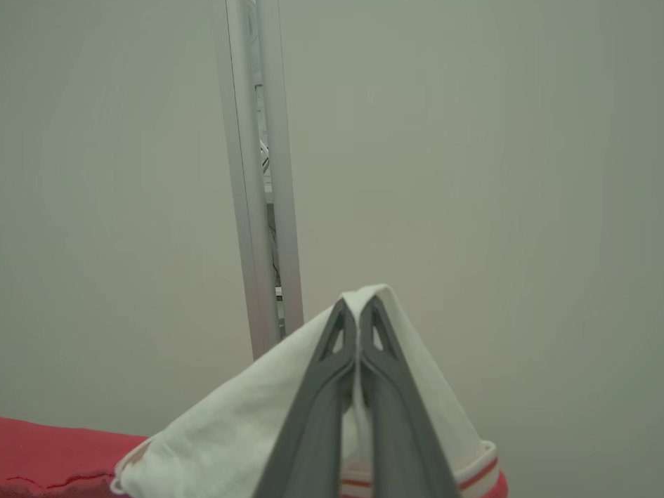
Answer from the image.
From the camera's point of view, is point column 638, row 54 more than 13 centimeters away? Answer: Yep.
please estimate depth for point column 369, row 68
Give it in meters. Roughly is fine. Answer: Depth: 0.38 meters.
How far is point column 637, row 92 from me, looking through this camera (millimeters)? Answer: It's roughly 317 millimeters from the lens.
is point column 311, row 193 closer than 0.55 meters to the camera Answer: Yep.
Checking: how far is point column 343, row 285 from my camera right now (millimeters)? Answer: 419 millimeters from the camera.
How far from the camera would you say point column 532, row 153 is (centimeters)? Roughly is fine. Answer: About 36 centimeters from the camera.
